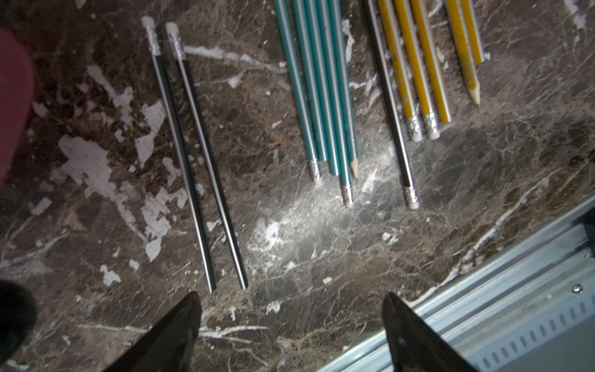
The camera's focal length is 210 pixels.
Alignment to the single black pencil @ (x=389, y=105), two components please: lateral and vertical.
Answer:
72 mm right; 68 mm up.
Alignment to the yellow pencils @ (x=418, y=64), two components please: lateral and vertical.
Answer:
90 mm right; 93 mm up.
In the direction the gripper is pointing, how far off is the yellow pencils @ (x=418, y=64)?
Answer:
104 mm.
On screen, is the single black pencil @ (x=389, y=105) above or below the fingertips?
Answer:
Above.
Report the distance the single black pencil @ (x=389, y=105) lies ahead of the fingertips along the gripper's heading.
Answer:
98 mm.
